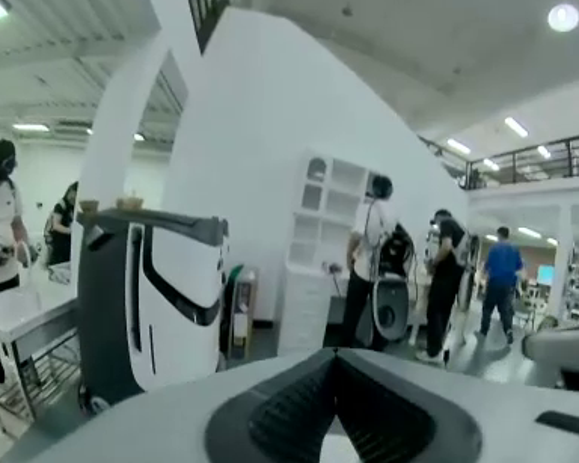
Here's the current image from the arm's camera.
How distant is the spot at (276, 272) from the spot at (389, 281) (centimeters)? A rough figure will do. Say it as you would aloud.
one hundred twenty centimetres

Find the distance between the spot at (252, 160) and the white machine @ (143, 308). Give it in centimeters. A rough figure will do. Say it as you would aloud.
one hundred eighty centimetres

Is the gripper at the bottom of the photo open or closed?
It looks closed or nearly closed, as its two dark fingers come together at their tips.

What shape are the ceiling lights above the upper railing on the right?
They are long, thin and straight, like bars.

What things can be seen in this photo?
There are several people, a large white and black machine on wheels, a fire extinguisher, a white shelf unit, a table, railings and ceiling lights.

